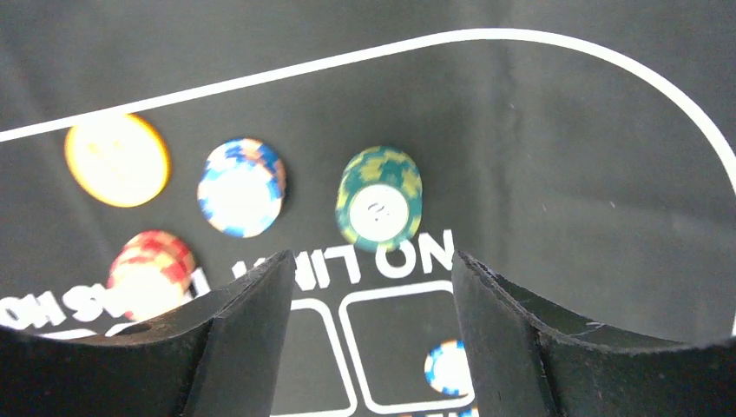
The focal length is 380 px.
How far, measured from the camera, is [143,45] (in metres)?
0.178

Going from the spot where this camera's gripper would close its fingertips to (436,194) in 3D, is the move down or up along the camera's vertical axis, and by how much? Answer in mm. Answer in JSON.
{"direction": "up", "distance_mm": 36}

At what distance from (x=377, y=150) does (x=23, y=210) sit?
20.8 centimetres

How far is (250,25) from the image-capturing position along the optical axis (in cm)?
17.1

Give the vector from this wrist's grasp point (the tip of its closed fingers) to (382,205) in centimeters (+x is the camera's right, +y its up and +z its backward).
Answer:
(0.5, 3.0, -2.8)

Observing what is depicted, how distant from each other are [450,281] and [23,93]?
0.244 m

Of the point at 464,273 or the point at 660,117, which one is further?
the point at 660,117

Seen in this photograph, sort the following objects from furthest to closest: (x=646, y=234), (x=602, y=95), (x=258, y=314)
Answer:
1. (x=646, y=234)
2. (x=602, y=95)
3. (x=258, y=314)

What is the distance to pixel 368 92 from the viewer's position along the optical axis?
17.9cm

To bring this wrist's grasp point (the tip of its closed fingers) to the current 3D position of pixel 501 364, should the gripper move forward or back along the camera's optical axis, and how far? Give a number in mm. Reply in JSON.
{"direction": "back", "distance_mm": 53}

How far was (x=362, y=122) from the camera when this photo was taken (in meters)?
0.184

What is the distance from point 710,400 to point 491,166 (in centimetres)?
15.5

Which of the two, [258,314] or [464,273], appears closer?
[258,314]

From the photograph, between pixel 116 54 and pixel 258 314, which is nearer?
pixel 258 314

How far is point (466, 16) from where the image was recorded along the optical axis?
16.4cm

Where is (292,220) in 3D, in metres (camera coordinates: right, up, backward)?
(-0.045, -0.004, -0.206)

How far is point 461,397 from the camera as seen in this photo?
24.6 cm

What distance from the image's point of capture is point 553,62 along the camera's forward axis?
0.554ft

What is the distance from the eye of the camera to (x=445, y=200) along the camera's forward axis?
19.6 cm

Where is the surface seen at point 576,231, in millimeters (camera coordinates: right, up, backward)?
(107, -9, -198)

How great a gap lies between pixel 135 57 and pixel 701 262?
0.309 metres

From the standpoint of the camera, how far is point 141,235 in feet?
0.693

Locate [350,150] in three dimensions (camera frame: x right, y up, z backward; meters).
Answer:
(-0.013, 0.032, -0.190)

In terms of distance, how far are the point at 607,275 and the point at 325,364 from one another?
17.7cm

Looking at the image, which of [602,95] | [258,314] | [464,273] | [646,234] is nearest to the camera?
[258,314]

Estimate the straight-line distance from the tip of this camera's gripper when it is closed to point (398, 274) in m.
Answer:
0.069
